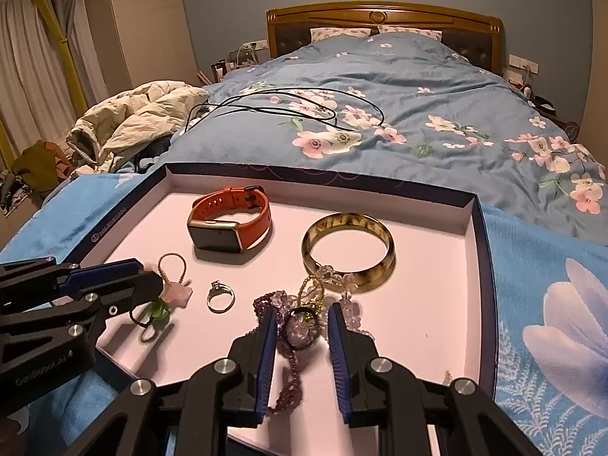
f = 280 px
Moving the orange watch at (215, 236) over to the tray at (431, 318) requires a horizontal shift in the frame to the right.
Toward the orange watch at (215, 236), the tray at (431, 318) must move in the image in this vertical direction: up.
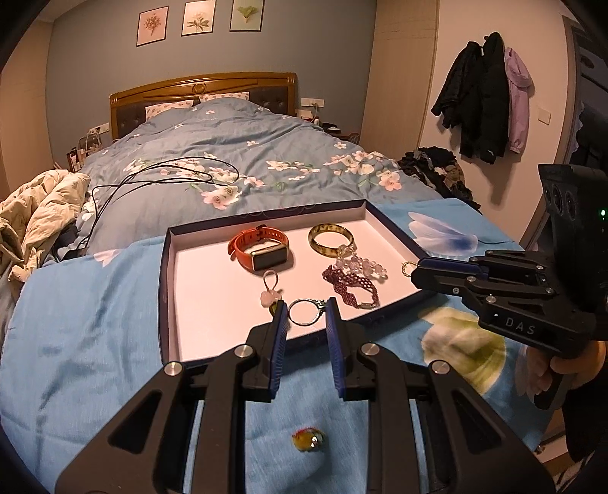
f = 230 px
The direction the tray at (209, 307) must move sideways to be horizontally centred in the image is right.
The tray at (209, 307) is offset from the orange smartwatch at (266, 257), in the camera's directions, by 0.053 m to the left, 0.048 m down and 0.042 m back.
